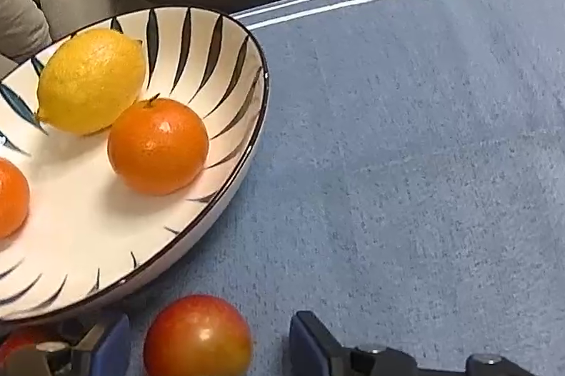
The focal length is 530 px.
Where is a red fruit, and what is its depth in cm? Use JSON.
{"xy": [198, 346], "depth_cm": 13.2}
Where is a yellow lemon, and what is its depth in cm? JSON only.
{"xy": [95, 75], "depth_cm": 23.5}
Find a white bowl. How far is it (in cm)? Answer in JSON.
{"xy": [91, 242], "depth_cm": 22.0}
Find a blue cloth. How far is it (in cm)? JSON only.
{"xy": [496, 159], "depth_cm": 17.5}
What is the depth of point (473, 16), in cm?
22.2
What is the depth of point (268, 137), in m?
0.225
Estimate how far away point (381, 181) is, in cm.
18.9
